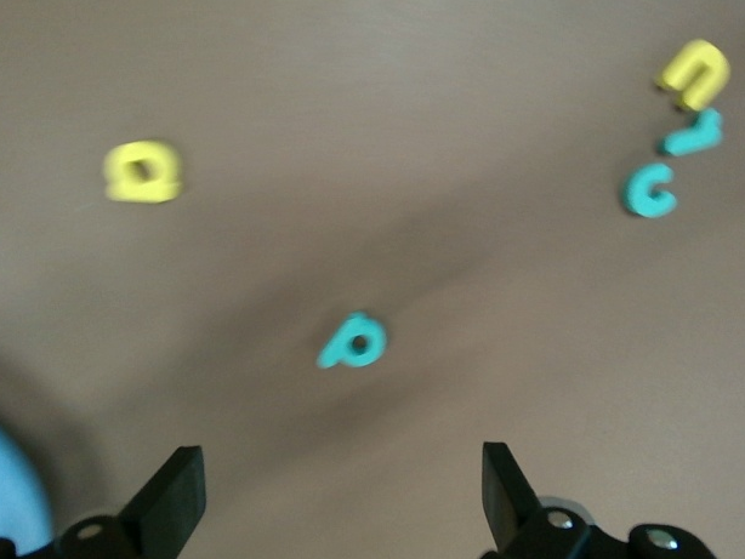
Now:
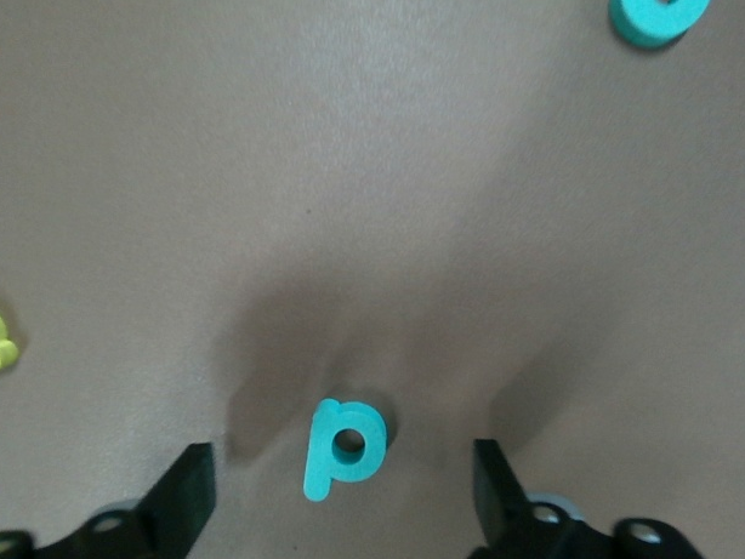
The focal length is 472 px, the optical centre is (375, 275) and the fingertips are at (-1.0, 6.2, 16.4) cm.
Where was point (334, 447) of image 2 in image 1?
[347, 343]
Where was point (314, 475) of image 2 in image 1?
[327, 356]
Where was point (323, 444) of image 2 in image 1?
[339, 341]
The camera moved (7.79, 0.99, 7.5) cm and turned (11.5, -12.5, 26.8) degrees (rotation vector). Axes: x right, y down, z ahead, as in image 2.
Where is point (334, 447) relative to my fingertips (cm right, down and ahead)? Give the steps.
In image 1: (347, 343)
Lens distortion: small
With the camera's turn undone = (347, 343) rotated by (-11.5, 12.5, -26.8) degrees = (508, 424)
Disparity in x = 508 − 334 = 174 px
Pixels from centre = 508 − 375 = 133 px
Depth = (focal length × move right − pixels from centre × move ahead) ÷ disparity = (472 × 7.79 − 133 × 7.5) ÷ 174 = (3676.88 − 997.5) ÷ 174 = 2679.38 ÷ 174 = 15.4 cm
Right of the camera = (x − centre x) × depth ÷ focal length = (334 − 375) × 15.4 ÷ 472 = -1.3 cm
Down from the camera = (y − centre y) × depth ÷ focal length = (447 − 275) × 15.4 ÷ 472 = 5.6 cm
Offset = (right, down, depth) − fingertips = (-1.3, 5.6, 15.4) − (-1.0, 6.2, 16.4) = (-0.3, -0.6, -1.0) cm
Would the fingertips close on that exact spot? yes
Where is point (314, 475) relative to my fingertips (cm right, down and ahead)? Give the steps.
In image 1: (327, 356)
Lens distortion: small
With the camera's turn undone = (327, 356) rotated by (-11.5, 12.5, -26.8) degrees = (495, 446)
Disparity in x = 495 − 314 = 181 px
Pixels from centre = 495 − 375 = 120 px
Depth = (focal length × move right − pixels from centre × move ahead) ÷ disparity = (472 × 7.79 − 120 × 7.5) ÷ 181 = (3676.88 − 900) ÷ 181 = 2776.88 ÷ 181 = 15.3 cm
Right of the camera = (x − centre x) × depth ÷ focal length = (314 − 375) × 15.3 ÷ 472 = -2.0 cm
Down from the camera = (y − centre y) × depth ÷ focal length = (475 − 275) × 15.3 ÷ 472 = 6.5 cm
Offset = (right, down, depth) − fingertips = (-2.0, 6.5, 15.3) − (-1.0, 6.2, 16.4) = (-1.0, 0.3, -1.1) cm
Would the fingertips close on that exact spot? yes
